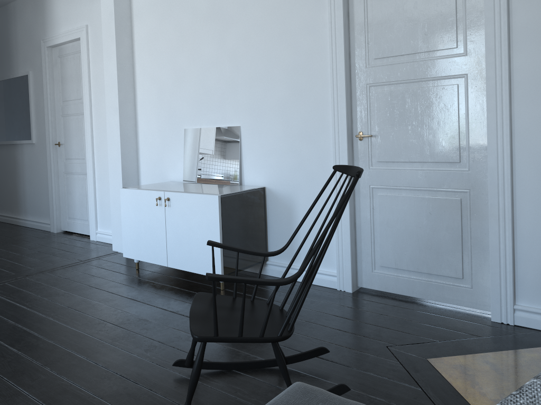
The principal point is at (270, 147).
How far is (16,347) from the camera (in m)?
2.66

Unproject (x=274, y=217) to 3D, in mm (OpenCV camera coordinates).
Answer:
(36, 572, 3771)

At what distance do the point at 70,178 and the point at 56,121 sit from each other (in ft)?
2.52

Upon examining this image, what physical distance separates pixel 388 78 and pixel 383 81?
34 millimetres

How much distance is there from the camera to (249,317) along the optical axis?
206cm

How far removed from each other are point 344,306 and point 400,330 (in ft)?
1.57

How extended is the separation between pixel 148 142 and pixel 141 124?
0.21m

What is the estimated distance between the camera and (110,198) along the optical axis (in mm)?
4821

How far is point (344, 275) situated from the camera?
11.1 feet

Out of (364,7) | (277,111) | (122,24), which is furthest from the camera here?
(122,24)

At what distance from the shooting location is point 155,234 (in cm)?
383

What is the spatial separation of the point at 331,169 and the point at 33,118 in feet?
14.9

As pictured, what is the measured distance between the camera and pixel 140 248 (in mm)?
3964

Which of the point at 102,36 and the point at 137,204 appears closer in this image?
the point at 137,204

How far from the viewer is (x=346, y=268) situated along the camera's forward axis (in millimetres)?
3356

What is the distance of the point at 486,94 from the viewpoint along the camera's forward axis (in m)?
2.73

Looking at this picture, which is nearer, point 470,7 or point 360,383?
point 360,383

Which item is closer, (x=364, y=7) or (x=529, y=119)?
(x=529, y=119)

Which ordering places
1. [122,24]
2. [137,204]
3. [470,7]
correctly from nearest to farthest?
[470,7] → [137,204] → [122,24]

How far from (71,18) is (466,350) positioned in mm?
5233

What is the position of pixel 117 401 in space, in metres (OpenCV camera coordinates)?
(-0.68, 1.13, 2.07)

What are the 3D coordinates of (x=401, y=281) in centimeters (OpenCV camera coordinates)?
(90, 93, 319)

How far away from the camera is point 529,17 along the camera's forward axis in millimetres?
2602
